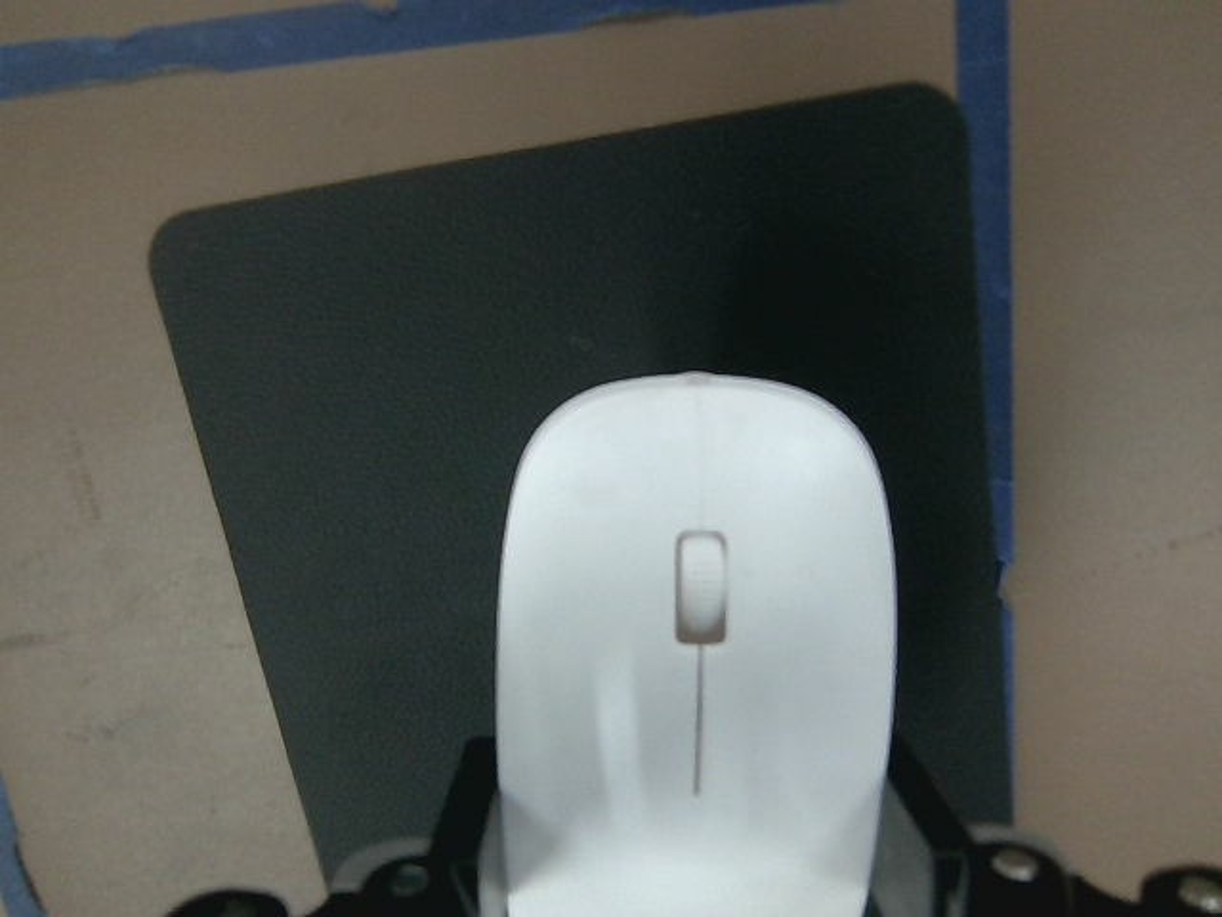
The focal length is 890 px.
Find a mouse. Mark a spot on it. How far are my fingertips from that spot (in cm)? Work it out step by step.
Where the fingertips would meet: pixel (680, 778), depth ≈ 16.0 cm
Mouse: pixel (697, 606), depth ≈ 12.7 cm
Ahead = object depth - fingertip depth = 12.7 - 16.0 = -3.3 cm
Right of the fingertips ≈ 0.0 cm
Down from the fingertips ≈ -3.6 cm
Straight-line distance = sqrt(ahead^2 + right^2 + down^2) = sqrt((-3.3)^2 + 0.0^2 + (-3.6)^2) = 4.9 cm
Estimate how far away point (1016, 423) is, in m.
0.183
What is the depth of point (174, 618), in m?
0.199
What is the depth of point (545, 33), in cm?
16.8
